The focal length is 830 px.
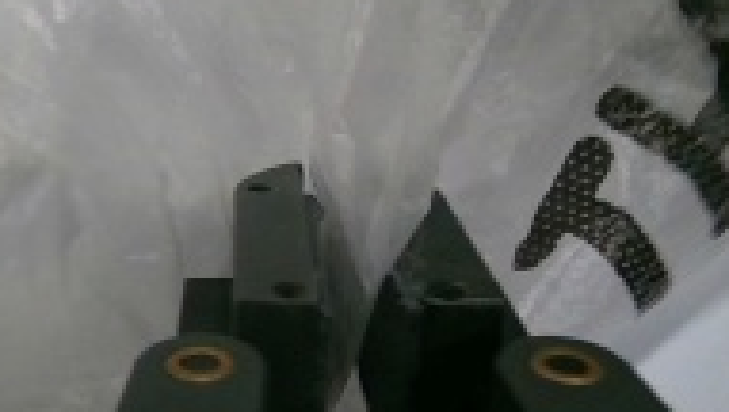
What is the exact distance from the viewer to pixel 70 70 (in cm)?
14.2

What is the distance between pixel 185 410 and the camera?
0.212 feet

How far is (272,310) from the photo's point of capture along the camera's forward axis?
78 millimetres

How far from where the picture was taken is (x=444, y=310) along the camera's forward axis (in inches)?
3.12

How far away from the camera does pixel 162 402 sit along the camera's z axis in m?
0.065

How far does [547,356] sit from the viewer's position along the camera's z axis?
0.075m

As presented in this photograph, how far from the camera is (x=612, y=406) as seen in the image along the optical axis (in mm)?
69
